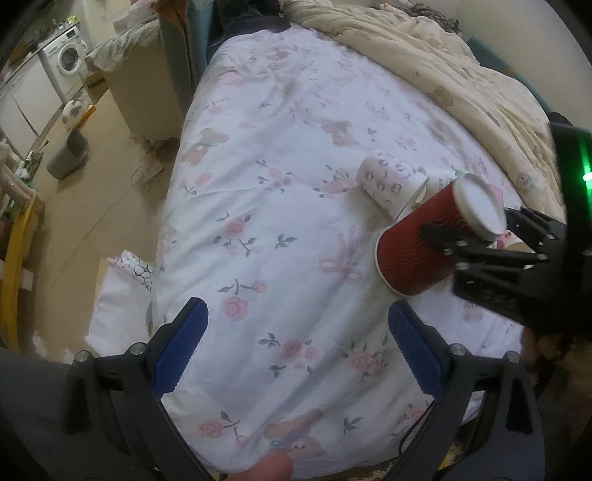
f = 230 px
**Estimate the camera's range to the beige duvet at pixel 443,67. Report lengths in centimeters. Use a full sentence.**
From where the picture was taken, the beige duvet at pixel 443,67 is about 38.3 cm away.

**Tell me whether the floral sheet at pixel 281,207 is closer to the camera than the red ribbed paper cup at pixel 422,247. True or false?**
false

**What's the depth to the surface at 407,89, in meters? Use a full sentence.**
In this image, the depth of the surface at 407,89 is roughly 0.428 m.

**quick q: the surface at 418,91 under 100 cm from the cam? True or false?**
true

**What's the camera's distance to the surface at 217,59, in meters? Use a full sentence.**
The range from the camera to the surface at 217,59 is 0.348 m.

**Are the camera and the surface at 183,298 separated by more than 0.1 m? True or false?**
true

